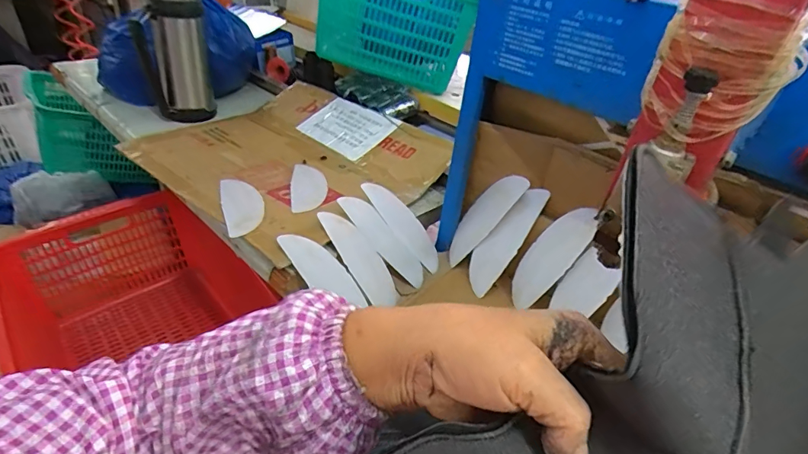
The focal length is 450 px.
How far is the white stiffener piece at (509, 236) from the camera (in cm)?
73.2
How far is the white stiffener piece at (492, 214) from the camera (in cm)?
75.6
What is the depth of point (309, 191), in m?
0.835
